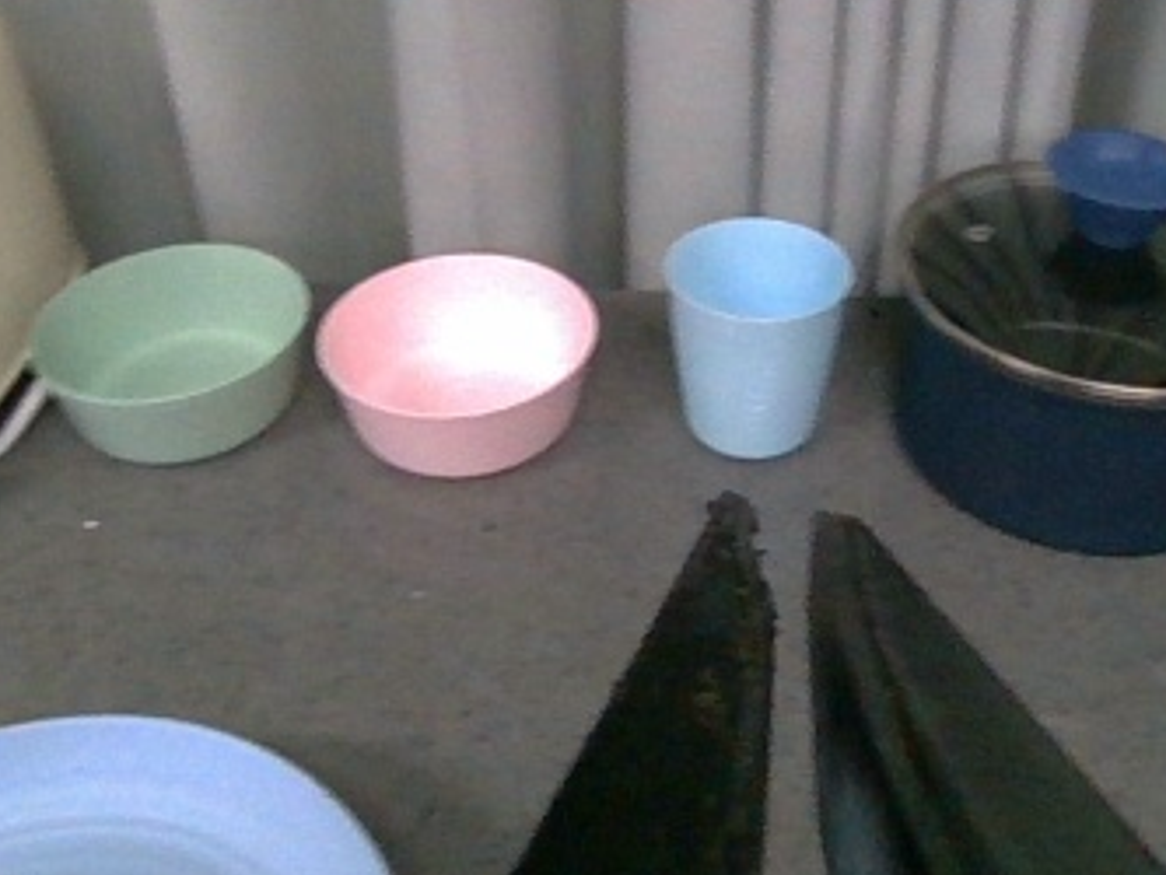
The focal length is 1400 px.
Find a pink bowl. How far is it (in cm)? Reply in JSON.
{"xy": [453, 358], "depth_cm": 63.3}
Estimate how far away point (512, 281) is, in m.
0.635
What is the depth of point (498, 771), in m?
0.460
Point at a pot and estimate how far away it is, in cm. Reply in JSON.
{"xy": [1115, 330], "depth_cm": 52.6}
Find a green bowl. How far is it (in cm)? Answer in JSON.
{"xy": [166, 351], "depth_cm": 64.1}
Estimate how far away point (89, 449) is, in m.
0.592
